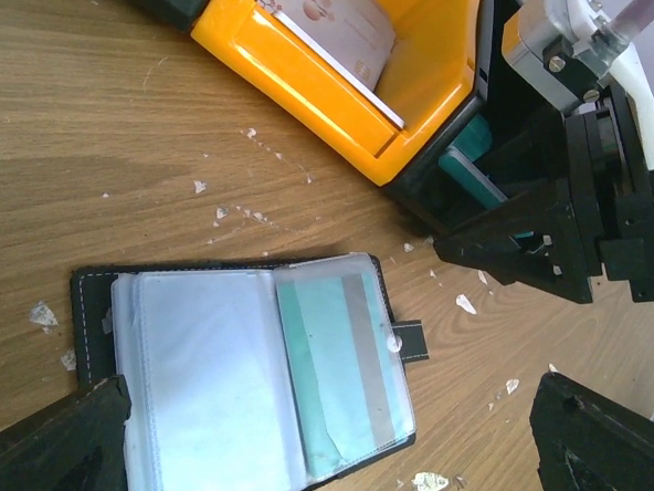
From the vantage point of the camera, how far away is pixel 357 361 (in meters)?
0.21

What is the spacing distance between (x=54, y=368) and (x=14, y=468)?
3.72 inches

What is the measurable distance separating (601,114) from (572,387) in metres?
0.17

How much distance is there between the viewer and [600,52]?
15.5 centimetres

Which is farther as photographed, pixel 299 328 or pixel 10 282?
pixel 299 328

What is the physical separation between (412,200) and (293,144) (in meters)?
0.07

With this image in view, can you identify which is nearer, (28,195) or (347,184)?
(28,195)

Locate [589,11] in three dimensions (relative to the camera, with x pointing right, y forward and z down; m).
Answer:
(0.100, 0.165, -0.089)

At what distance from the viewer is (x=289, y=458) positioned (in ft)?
0.59

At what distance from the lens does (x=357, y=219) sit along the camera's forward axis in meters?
0.26

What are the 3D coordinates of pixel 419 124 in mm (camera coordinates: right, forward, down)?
(47, 222, -62)

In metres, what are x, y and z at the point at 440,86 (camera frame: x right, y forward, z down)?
(0.058, 0.224, -0.082)

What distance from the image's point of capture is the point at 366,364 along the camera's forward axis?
8.32 inches

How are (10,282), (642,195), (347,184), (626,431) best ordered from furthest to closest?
1. (347,184)
2. (642,195)
3. (10,282)
4. (626,431)

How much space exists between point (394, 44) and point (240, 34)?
14.9 cm

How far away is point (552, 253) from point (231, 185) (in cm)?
15.4

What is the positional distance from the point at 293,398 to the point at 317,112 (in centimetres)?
13.6

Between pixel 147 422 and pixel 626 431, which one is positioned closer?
pixel 626 431

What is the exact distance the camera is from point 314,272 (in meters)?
0.21

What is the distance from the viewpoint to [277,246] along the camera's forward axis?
215 mm

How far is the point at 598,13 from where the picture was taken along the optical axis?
171 millimetres

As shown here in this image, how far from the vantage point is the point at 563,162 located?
241 millimetres

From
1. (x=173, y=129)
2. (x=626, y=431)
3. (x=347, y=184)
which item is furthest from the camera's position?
(x=347, y=184)
